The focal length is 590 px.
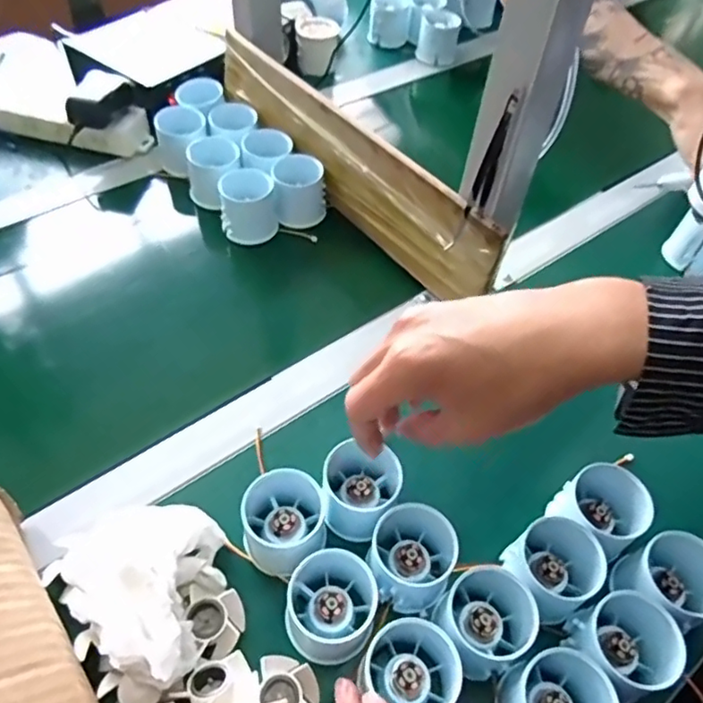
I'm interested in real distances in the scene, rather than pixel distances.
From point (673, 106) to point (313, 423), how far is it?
477 millimetres

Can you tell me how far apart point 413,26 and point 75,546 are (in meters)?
0.82

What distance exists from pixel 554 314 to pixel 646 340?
0.143 feet

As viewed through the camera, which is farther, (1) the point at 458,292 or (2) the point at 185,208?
(2) the point at 185,208

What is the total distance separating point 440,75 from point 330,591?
0.76 meters

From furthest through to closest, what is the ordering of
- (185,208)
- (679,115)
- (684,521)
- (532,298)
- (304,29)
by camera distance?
(304,29) > (185,208) > (679,115) > (684,521) > (532,298)

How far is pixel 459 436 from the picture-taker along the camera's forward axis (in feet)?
1.05

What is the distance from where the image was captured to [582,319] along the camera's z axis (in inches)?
11.47

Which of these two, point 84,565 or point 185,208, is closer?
point 84,565

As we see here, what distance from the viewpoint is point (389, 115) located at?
1138mm

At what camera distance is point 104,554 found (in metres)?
0.36

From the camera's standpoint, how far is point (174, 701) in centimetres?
32.8

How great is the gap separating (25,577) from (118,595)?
5.0 centimetres

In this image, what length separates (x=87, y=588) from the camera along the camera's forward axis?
337 mm

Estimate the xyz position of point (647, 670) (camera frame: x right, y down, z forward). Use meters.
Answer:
(0.179, 0.194, 0.359)

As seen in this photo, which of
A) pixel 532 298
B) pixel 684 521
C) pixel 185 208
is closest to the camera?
pixel 532 298

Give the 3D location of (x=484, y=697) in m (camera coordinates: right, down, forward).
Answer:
(0.079, 0.205, 0.351)

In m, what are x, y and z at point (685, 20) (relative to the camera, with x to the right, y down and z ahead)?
(1.252, -1.242, 2.217)

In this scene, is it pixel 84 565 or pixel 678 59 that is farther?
pixel 678 59

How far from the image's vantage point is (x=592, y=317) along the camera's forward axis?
0.29 meters

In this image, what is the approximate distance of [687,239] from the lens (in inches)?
23.06

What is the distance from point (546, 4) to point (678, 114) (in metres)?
0.31

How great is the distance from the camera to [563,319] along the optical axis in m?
0.29
